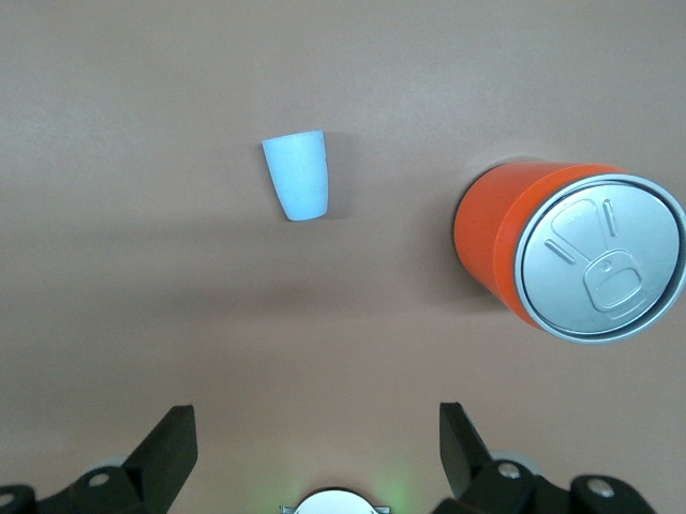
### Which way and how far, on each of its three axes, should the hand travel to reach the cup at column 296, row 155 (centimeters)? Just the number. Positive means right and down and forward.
(-4.5, -14.3, 35.1)

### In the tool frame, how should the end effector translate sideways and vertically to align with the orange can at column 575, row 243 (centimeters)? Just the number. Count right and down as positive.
(22.3, -4.8)

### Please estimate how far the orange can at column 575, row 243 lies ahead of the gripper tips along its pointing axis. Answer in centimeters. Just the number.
21.8

